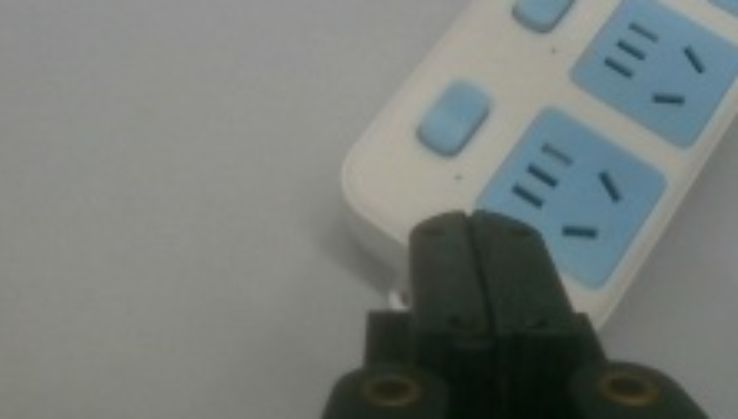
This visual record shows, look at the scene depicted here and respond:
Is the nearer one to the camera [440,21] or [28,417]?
[28,417]

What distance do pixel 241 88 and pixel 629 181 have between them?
11.1cm

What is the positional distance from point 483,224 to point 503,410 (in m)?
0.043

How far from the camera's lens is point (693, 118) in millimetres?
172

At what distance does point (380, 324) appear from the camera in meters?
0.089

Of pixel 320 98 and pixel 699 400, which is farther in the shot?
pixel 320 98

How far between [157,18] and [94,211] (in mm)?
63

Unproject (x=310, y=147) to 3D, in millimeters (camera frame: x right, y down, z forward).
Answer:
(-16, -17, 205)

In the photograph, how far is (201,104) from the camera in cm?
21.0

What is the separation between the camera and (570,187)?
16.6cm

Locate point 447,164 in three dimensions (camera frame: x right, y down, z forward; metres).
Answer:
(0.019, -0.010, 0.169)

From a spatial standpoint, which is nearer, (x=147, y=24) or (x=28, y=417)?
(x=28, y=417)

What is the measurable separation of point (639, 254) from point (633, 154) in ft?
0.080

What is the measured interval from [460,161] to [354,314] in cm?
4.9

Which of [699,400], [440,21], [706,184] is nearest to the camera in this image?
[699,400]

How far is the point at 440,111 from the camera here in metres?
0.173

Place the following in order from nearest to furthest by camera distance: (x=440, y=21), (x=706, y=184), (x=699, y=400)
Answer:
(x=699, y=400) → (x=706, y=184) → (x=440, y=21)

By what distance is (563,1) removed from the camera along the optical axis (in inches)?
7.24

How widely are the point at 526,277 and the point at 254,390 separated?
109 mm

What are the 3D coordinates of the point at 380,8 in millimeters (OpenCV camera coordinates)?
(4, -61, 220)

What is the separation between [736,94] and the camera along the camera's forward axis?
0.569 feet

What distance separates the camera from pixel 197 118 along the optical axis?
0.209 meters

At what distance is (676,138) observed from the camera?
0.170 m
